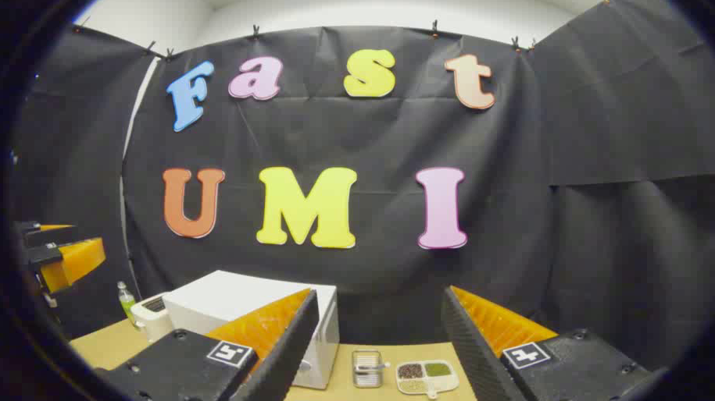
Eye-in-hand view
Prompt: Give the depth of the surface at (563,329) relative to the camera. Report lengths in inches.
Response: 21

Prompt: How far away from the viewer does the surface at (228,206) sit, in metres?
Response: 0.83

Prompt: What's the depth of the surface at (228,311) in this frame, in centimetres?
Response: 48

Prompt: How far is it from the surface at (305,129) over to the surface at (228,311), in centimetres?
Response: 72

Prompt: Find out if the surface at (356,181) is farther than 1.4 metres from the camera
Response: No

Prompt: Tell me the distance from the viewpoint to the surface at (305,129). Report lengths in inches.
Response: 35

